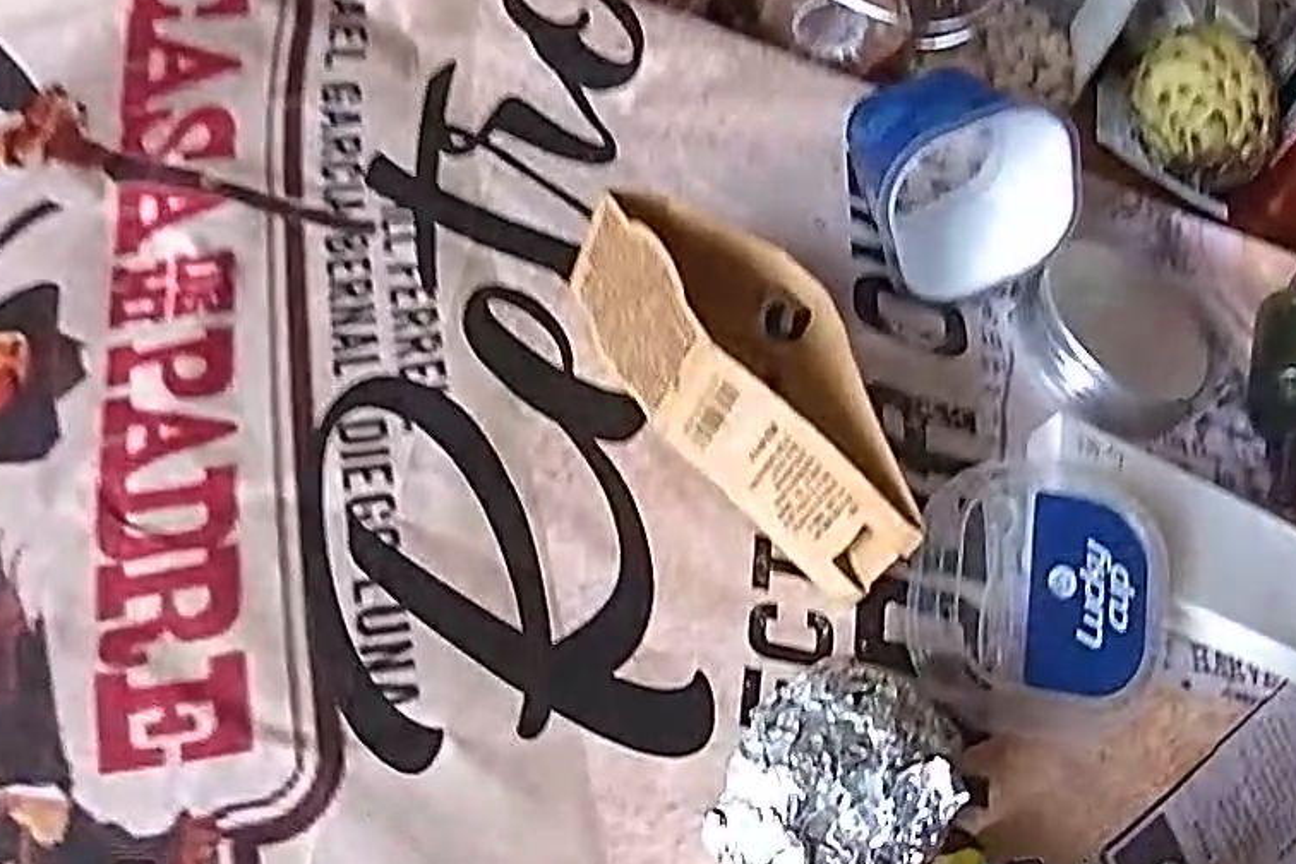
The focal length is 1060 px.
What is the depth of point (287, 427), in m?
0.254
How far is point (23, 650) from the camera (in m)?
0.219
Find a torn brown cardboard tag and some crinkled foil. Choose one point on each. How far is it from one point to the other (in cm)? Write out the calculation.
Torn brown cardboard tag: pixel (830, 494), depth ≈ 24.0 cm
Crinkled foil: pixel (839, 796), depth ≈ 20.1 cm
Offset in the image plane ≈ 6.3 cm
Depth offset = 24.0 - 20.1 = 3.9 cm
Total distance = sqrt(offset in the image plane^2 + depth offset^2) = sqrt(6.3^2 + 3.9^2) = 7.4 cm
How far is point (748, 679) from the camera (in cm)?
24.8
